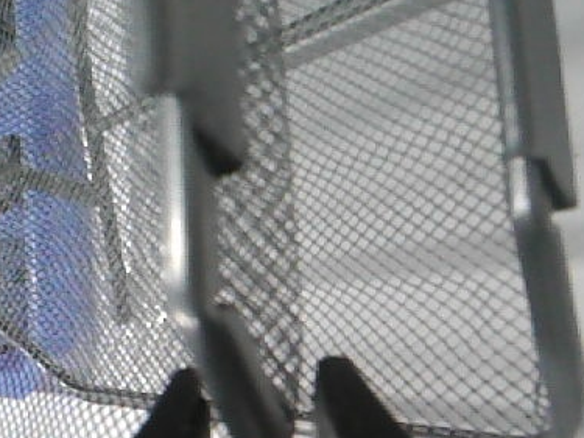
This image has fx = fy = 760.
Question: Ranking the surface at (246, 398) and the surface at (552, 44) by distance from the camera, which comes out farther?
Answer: surface at (552, 44)

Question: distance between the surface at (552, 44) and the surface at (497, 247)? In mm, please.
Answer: 97

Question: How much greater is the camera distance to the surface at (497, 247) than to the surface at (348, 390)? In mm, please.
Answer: 105

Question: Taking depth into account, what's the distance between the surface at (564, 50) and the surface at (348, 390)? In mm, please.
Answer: 127

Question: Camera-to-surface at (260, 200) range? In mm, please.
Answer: 90

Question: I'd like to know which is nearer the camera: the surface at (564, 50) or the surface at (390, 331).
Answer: surface at (564, 50)

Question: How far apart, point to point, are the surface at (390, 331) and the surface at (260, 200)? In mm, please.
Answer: 156

